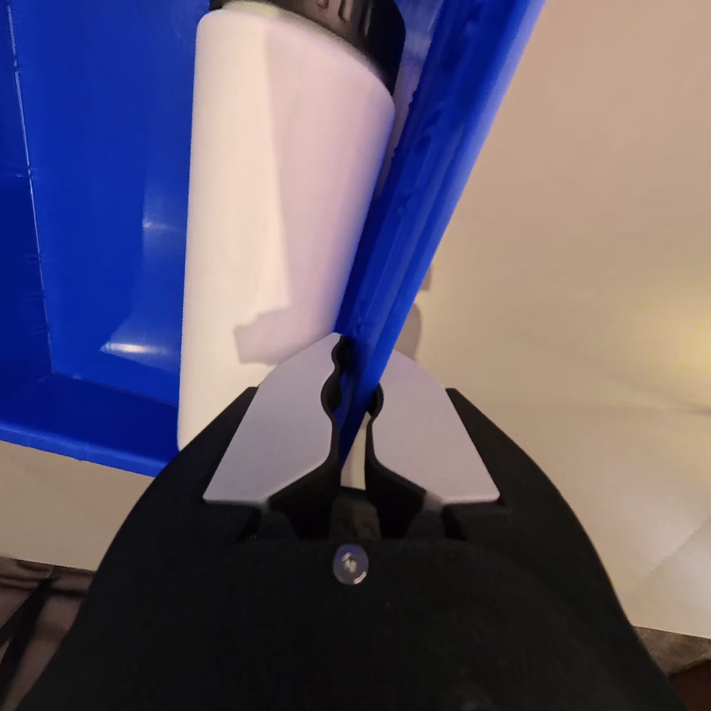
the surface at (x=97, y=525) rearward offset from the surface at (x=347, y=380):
16.4 cm
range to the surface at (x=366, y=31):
9.1 cm
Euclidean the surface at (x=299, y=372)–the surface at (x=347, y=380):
2.8 cm
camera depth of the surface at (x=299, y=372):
10.4 cm
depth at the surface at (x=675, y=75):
14.0 cm
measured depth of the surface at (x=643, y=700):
4.0 cm
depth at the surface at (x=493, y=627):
4.3 cm
